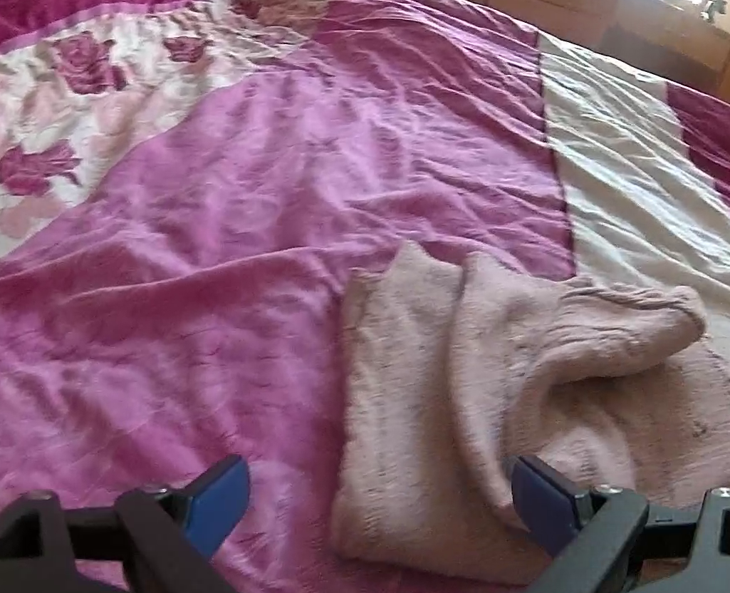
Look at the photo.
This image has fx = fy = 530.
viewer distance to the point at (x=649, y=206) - 0.585 m
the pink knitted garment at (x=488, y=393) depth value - 0.263 m
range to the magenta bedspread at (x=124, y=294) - 0.315 m
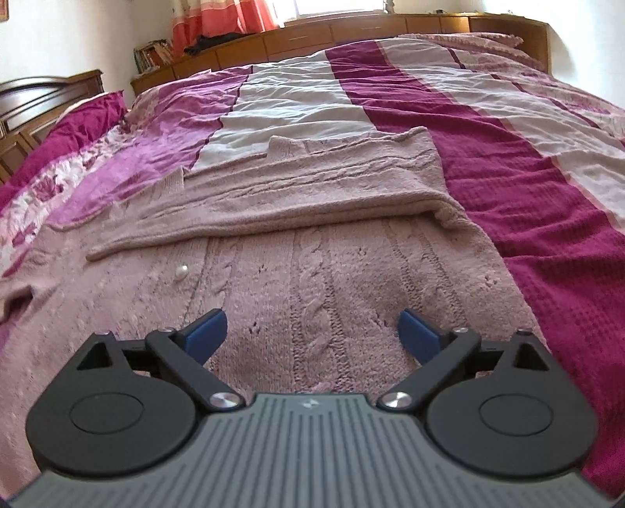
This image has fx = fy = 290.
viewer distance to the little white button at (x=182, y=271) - 0.220 m
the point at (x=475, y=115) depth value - 0.379 m
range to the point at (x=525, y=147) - 0.274 m
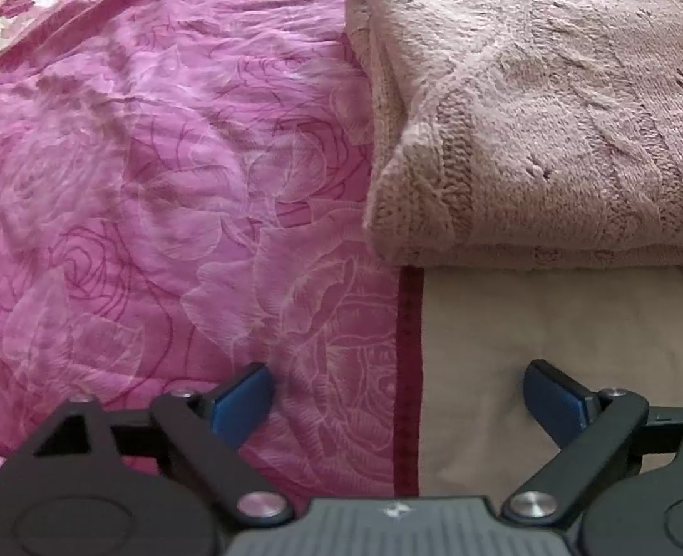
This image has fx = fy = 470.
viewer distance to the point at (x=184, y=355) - 0.167 m
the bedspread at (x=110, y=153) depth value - 0.220 m
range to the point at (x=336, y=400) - 0.156 m
